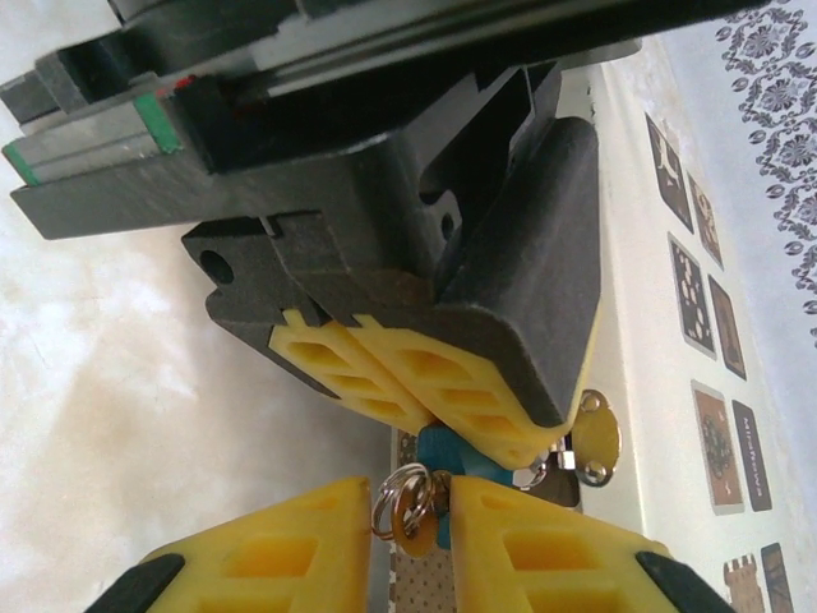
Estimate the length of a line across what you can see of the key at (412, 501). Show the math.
Actual span ≈ 1.5 cm
Edges: (396, 544), (426, 467)
Apparent span = √((426 - 396)² + (544 - 467)²) = 83 px
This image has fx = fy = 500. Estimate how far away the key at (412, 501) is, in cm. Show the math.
Depth = focal length × actual span / apparent span = 500 × 1.5 / 83 = 9.0 cm
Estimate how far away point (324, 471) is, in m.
0.185
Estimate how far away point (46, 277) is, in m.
0.147
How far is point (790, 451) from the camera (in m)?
0.482
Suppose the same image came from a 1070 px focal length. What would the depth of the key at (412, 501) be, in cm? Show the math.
Depth = focal length × actual span / apparent span = 1070 × 1.5 / 83 = 19.3 cm
